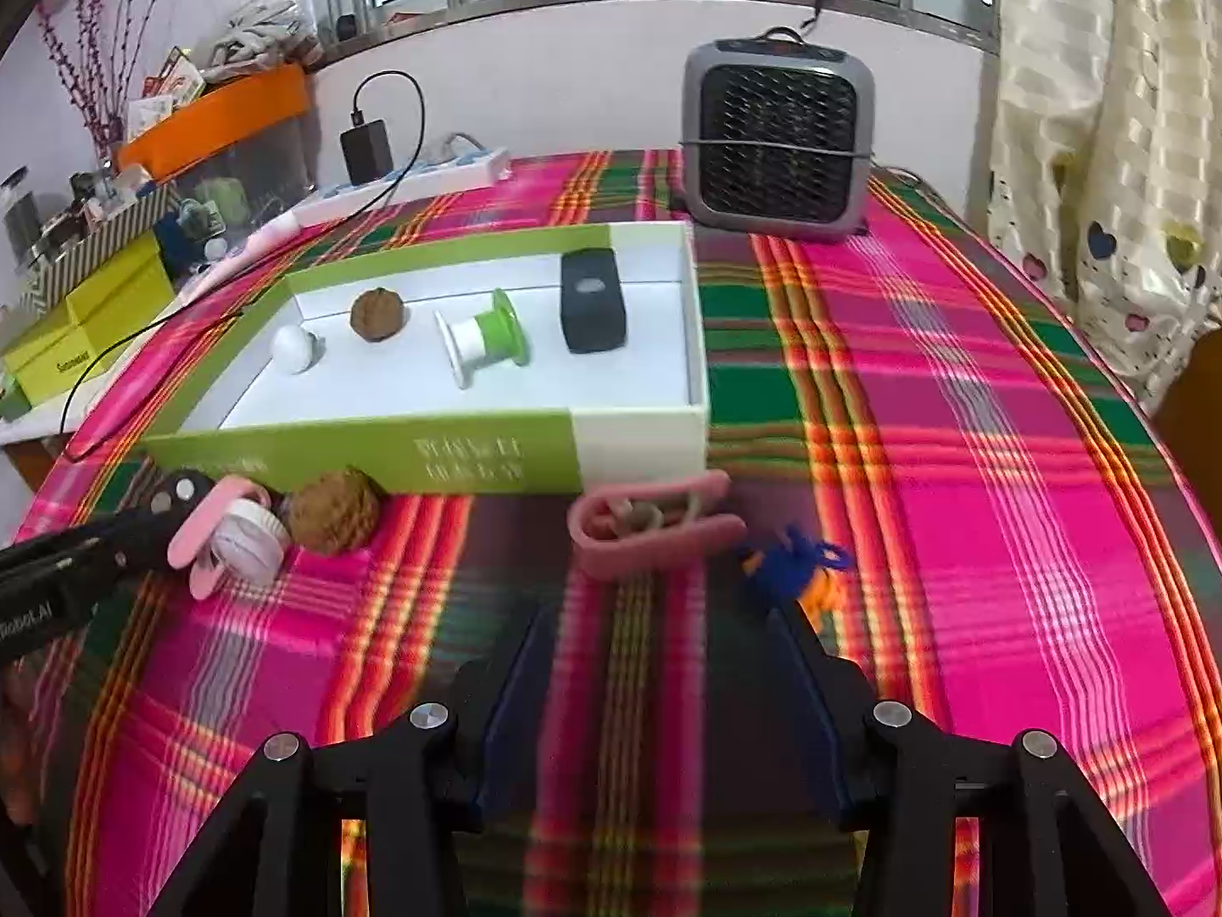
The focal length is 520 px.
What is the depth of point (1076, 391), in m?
0.20
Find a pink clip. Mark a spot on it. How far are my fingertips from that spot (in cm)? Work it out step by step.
Where the fingertips would meet: pixel (658, 627), depth ≈ 12.9 cm
Pink clip: pixel (622, 528), depth ≈ 14.4 cm
Forward = object depth − fingertip depth = 14.4 − 12.9 = 1.5 cm
Right of the fingertips ≈ -1.0 cm
Down from the fingertips ≈ -2.4 cm
Total distance = √(forward² + right² + down²) = √(1.5² + (-1.0)² + (-2.4)²) = 3.0 cm
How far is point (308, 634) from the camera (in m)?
0.13
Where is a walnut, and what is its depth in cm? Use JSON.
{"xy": [335, 512], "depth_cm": 13.7}
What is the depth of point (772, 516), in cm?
16.0
